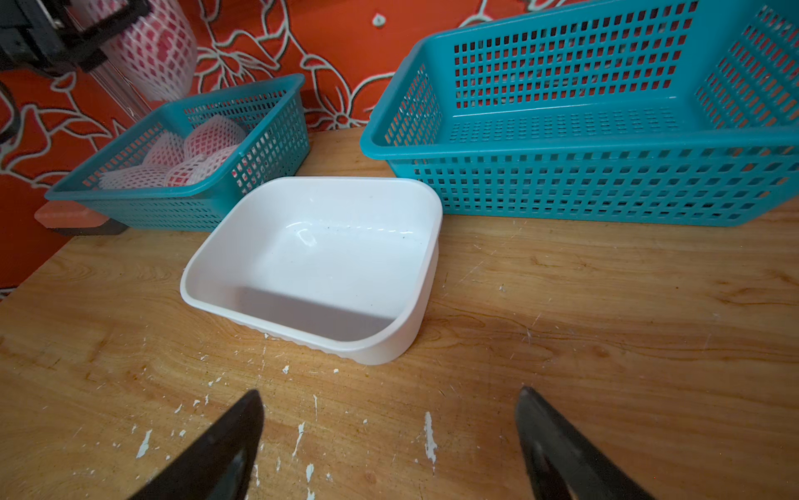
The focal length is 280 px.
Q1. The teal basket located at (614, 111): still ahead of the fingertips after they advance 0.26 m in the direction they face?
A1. yes

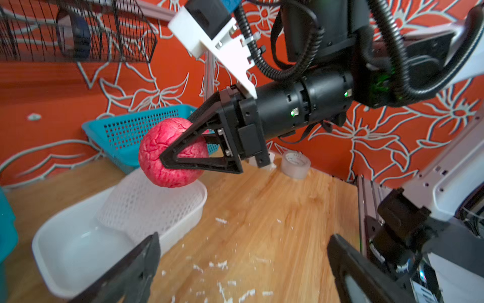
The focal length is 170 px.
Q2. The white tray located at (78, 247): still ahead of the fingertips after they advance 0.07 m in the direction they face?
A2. yes

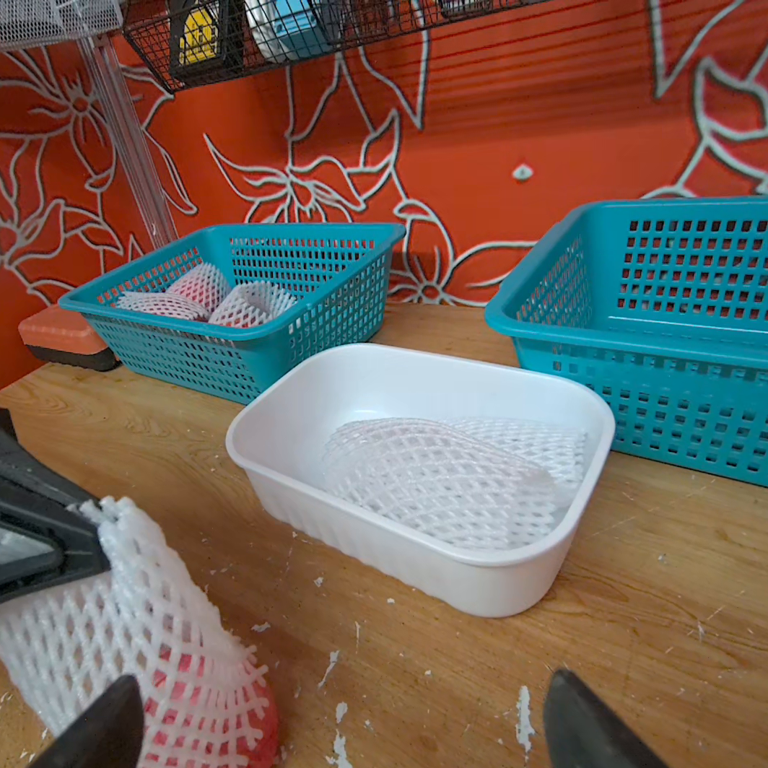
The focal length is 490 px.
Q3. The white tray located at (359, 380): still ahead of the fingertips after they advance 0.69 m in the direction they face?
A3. no

